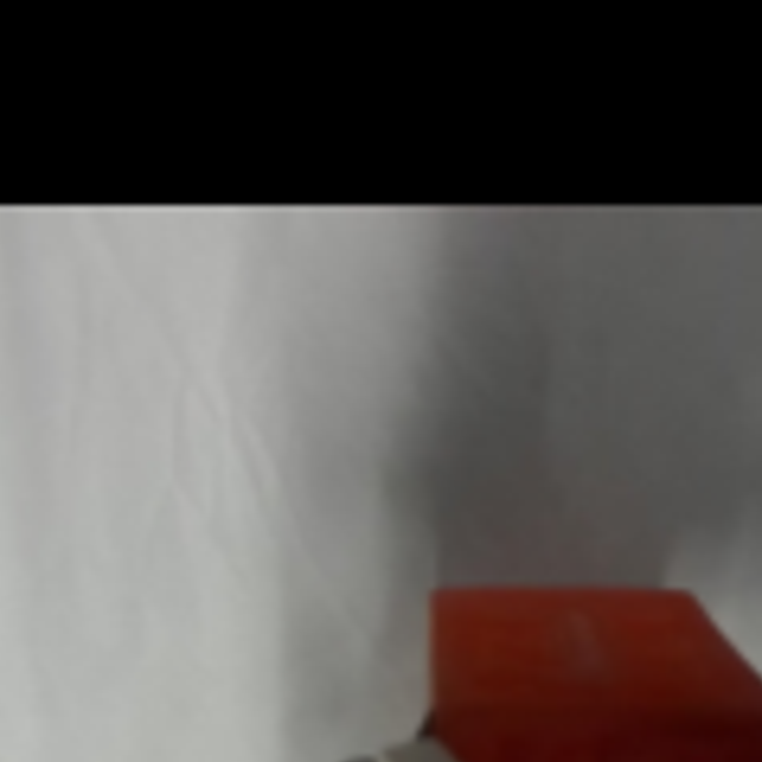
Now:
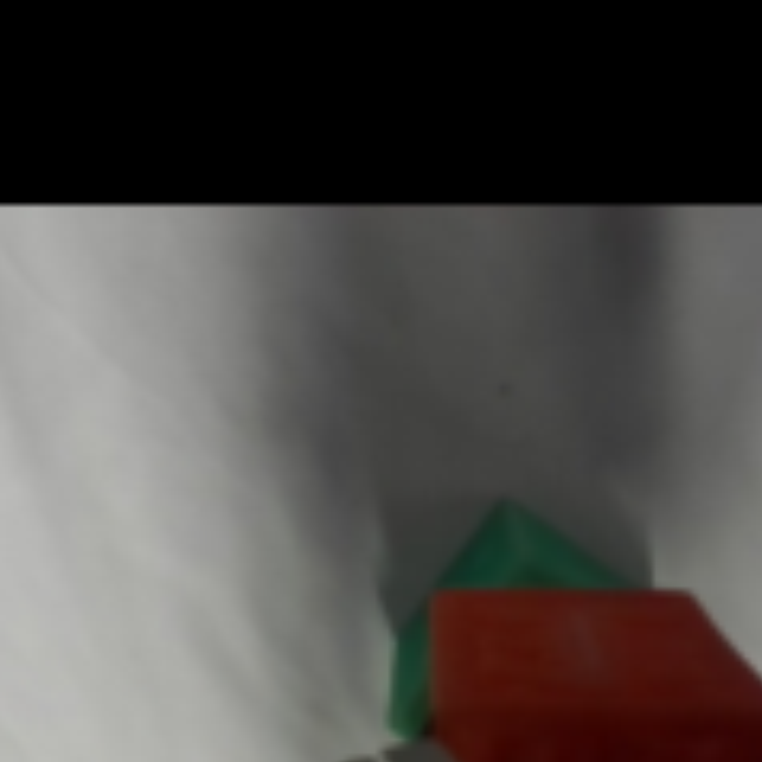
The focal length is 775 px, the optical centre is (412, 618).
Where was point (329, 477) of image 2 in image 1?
out of view
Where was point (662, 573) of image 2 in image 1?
out of view
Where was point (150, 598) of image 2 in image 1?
out of view
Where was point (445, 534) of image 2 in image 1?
out of view
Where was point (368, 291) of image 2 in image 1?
hidden
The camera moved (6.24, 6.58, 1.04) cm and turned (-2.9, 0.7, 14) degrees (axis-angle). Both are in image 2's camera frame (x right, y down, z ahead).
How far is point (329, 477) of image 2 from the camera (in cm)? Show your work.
In image 1: out of view, so can't triangulate
Depth ≈ 21.4 cm
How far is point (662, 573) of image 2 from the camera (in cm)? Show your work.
In image 1: out of view, so can't triangulate
Depth ≈ 22.3 cm
